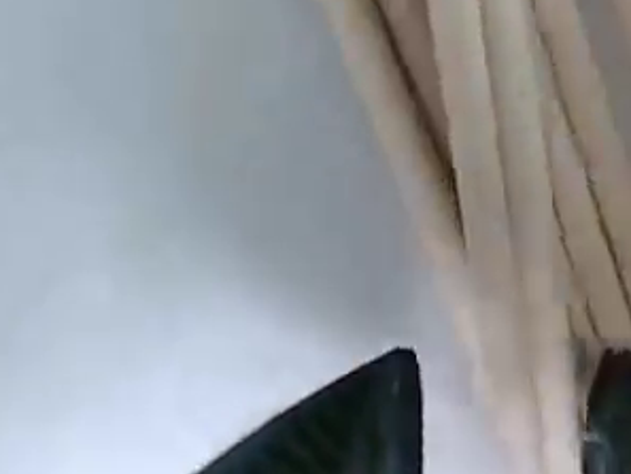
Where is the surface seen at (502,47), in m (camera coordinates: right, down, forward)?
(0.024, -0.025, 0.123)

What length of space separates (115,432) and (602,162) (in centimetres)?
8.1

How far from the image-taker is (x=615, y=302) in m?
0.13

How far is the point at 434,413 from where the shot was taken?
0.14 meters

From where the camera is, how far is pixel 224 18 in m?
0.13

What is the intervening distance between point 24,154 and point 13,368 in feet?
0.10

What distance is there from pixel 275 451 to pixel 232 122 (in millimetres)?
47

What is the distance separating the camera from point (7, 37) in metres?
0.14

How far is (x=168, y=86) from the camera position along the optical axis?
0.14 m

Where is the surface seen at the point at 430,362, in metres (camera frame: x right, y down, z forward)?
(0.017, 0.018, 0.138)

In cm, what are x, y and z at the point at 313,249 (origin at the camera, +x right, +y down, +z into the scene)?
(0.0, 0.2, 14.0)

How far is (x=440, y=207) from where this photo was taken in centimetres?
13.3

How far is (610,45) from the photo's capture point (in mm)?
129

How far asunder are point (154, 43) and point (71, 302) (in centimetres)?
3.9

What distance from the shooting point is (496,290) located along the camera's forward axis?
0.13 meters

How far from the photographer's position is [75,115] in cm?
13.7

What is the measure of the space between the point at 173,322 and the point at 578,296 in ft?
0.19
